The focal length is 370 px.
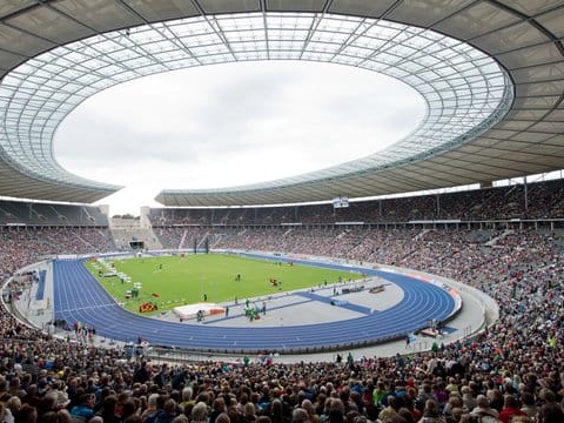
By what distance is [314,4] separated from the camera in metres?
11.7

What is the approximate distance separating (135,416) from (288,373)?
34.4ft

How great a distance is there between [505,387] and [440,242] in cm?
4336

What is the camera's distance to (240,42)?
1619 centimetres

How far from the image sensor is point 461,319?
27.0 m

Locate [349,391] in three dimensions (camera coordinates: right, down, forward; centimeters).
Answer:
(118, 317, 648)

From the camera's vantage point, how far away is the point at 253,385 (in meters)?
9.00

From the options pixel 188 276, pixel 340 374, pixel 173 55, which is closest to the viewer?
pixel 340 374

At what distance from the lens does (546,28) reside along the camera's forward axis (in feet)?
37.8

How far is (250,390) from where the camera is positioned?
7.66 metres

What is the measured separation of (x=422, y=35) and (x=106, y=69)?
1476cm

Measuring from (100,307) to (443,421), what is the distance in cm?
3111

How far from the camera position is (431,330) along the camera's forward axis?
24003mm

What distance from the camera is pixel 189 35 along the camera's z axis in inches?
586

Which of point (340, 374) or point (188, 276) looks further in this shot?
point (188, 276)

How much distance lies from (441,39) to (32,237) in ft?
229

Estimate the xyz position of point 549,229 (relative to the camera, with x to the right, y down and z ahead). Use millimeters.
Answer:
(27303, 1880, 38841)

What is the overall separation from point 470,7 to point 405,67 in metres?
8.62

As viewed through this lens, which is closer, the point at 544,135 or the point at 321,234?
the point at 544,135

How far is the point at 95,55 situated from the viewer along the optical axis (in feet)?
52.0

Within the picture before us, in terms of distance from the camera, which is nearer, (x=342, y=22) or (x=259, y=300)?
(x=342, y=22)

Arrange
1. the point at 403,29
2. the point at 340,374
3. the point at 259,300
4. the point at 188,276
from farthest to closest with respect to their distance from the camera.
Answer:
the point at 188,276
the point at 259,300
the point at 403,29
the point at 340,374

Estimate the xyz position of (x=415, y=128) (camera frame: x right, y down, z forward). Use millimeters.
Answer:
(10518, -6558, 29530)
